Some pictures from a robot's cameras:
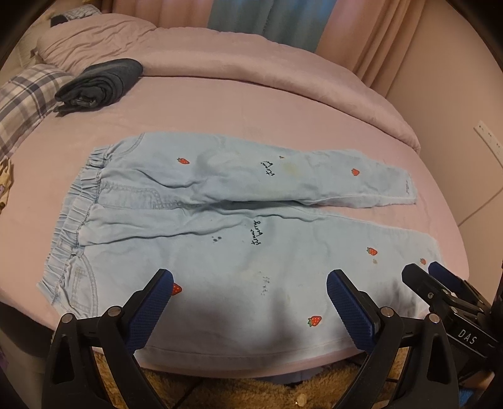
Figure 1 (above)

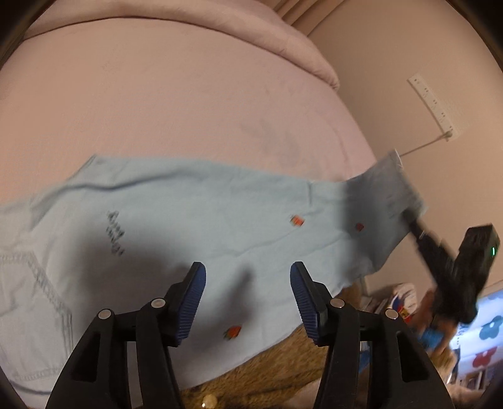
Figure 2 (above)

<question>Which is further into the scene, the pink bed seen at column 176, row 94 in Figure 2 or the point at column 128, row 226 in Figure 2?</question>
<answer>The pink bed seen at column 176, row 94 in Figure 2.</answer>
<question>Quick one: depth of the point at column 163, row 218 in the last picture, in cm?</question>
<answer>14.2 centimetres.</answer>
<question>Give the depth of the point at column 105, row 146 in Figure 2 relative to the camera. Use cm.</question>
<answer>13.2 centimetres.</answer>
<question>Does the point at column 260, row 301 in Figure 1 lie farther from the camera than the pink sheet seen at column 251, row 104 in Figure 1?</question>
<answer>No.</answer>
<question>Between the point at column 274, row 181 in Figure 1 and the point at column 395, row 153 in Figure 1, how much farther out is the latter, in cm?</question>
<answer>25.6 centimetres.</answer>
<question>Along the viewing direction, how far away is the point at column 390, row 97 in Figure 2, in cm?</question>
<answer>70.5 centimetres.</answer>
